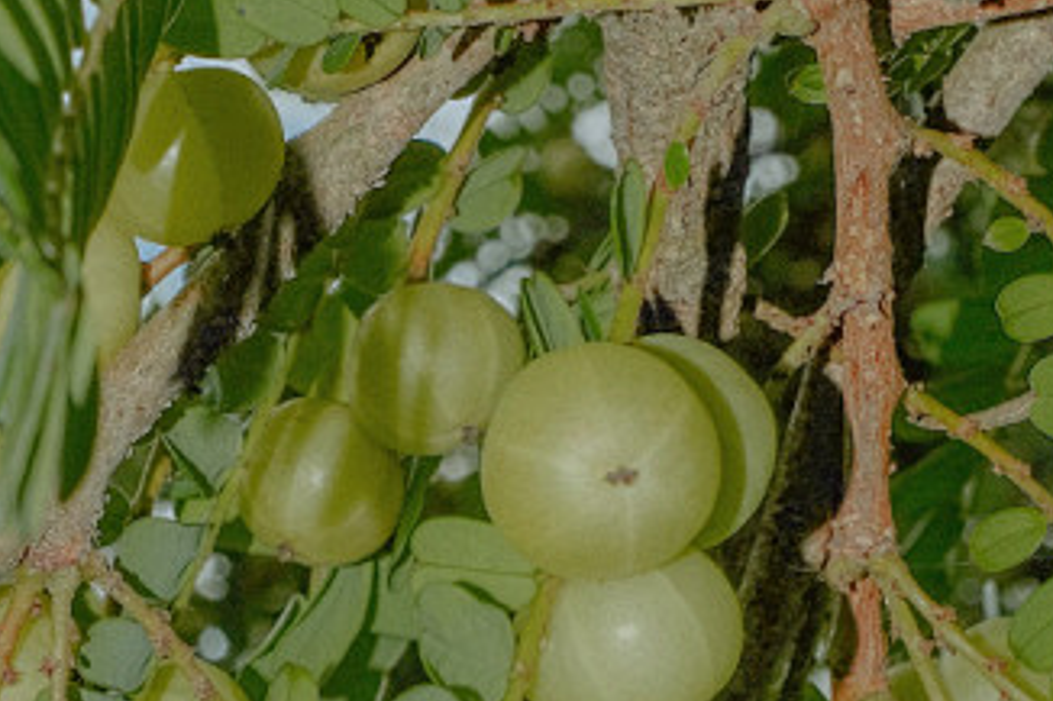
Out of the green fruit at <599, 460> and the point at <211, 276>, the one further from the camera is the point at <211, 276>.
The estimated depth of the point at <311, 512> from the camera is 15.0 in.
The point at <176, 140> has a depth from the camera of 14.9 in.
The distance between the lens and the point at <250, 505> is 15.0 in.
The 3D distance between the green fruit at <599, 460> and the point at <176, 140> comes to 3.0 in.
